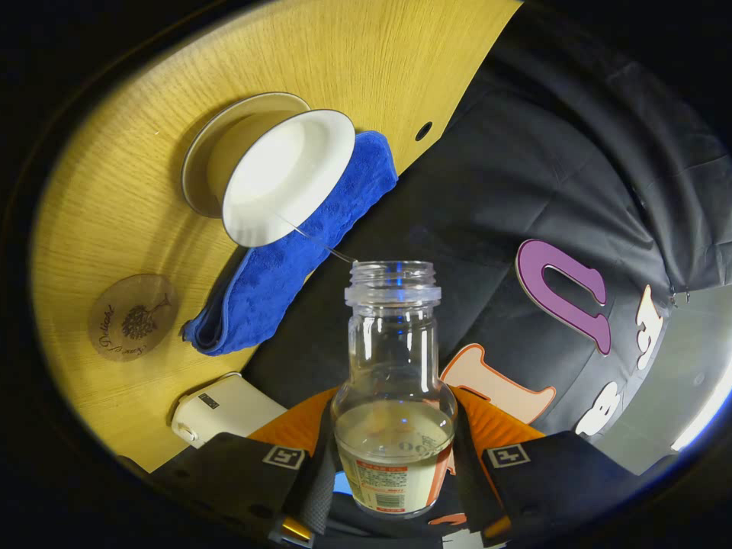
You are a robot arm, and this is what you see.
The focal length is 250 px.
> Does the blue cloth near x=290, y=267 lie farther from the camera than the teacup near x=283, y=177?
yes
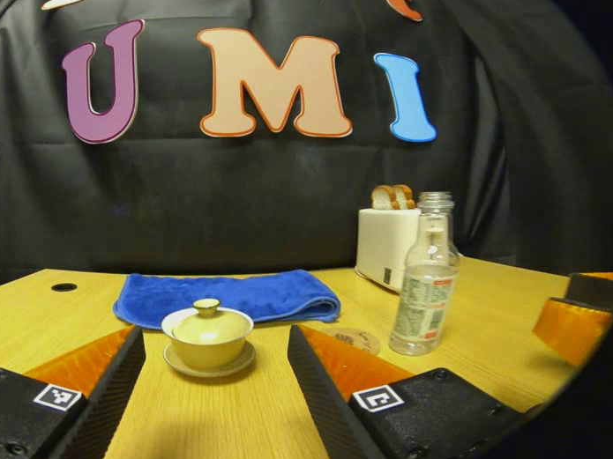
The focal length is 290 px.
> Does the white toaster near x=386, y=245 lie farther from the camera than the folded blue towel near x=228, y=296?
yes
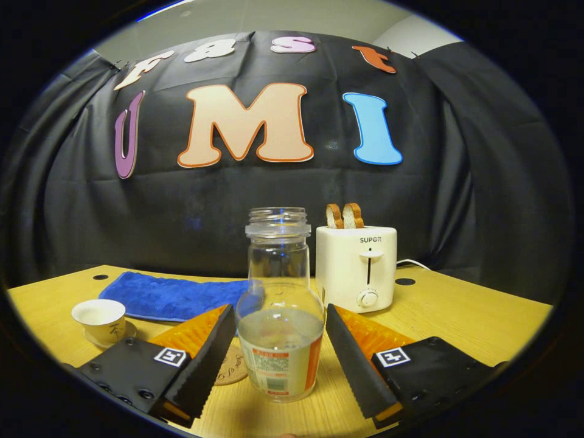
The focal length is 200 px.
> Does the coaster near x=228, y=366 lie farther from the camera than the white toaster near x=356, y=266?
no
